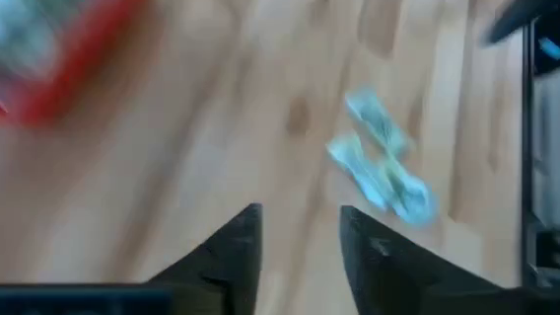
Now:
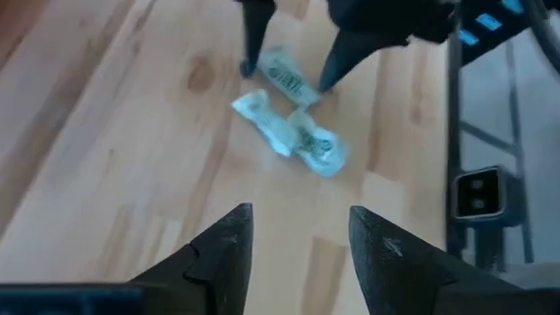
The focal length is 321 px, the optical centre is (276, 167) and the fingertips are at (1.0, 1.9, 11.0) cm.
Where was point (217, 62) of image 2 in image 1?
[314, 103]
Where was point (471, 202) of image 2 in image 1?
[553, 257]
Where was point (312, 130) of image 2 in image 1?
[400, 176]
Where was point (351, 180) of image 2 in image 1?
[435, 229]
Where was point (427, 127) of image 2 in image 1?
[502, 171]
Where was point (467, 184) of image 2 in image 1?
[549, 239]
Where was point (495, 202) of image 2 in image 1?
out of view
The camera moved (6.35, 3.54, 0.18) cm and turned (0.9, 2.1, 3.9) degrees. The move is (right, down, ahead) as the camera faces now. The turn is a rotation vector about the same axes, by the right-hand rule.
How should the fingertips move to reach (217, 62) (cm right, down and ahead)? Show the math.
Same point in image 1: (314, 103)
Lens distortion: small
Corrected for the turn = (314, 103) rotated by (-0.9, -2.1, -3.9) degrees = (298, 106)
Disparity in x = 298 - 217 = 81 px
Pixels from centre = 298 - 276 = 22 px
Depth = (focal length * move right - pixels from centre * move ahead) / disparity = (321 * 6.35 - 22 * 0.18) / 81 = (2038.35 - 3.96) / 81 = 2034.39 / 81 = 25.1 cm
Right of the camera = (x - centre x) * depth / focal length = (217 - 276) * 25.1 / 321 = -4.6 cm
Down from the camera = (y - centre y) * depth / focal length = (62 - 167) * 25.1 / 321 = -8.2 cm
From the fingertips = (right, down, depth) - fingertips = (-4.6, -8.2, 25.1) - (1.0, 1.9, 11.0) = (-5.6, -10.1, 14.1) cm
Between the fingers? no
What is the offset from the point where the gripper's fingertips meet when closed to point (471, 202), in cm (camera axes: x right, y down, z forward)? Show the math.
Same point in image 1: (553, 257)
Lens distortion: small
Corrected for the turn = (553, 257) rotated by (-0.9, -2.1, -3.9) degrees = (540, 241)
Disparity in x = 540 - 471 = 69 px
Pixels from centre = 540 - 276 = 264 px
Depth = (focal length * move right - pixels from centre * move ahead) / disparity = (321 * 6.35 - 264 * 0.18) / 69 = (2038.35 - 47.52) / 69 = 1990.83 / 69 = 28.9 cm
Right of the camera ~ 17.8 cm
Down from the camera ~ 3.2 cm
From the fingertips = (right, down, depth) - fingertips = (17.8, 3.2, 28.9) - (1.0, 1.9, 11.0) = (16.8, 1.3, 17.9) cm
Between the fingers? no
